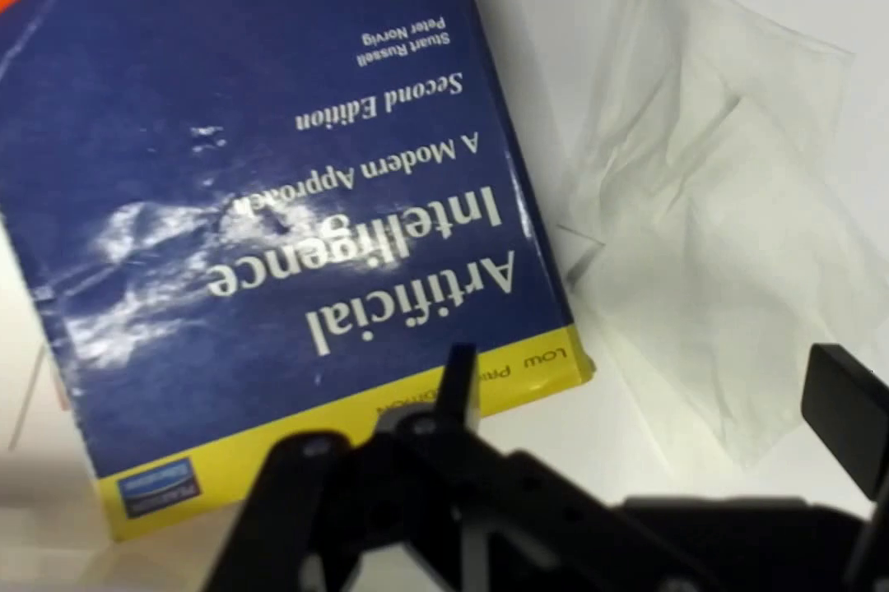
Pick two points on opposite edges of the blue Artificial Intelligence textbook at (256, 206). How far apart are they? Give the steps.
Physical size ≈ 18.0 cm
Opposite edges: (27, 285), (508, 120)
Apparent size = √((508 − 27)² + (285 − 120)²) = 509 px
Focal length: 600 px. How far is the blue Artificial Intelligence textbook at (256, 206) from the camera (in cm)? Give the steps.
Depth = focal length × physical size ÷ apparent size = 600 × 18.0 ÷ 509 = 21.2 cm
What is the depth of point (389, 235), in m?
0.23
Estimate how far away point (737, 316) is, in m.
0.30
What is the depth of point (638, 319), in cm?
28.9
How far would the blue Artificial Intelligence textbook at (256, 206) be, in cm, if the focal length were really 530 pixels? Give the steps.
Depth = focal length × physical size ÷ apparent size = 530 × 18.0 ÷ 509 = 18.7 cm
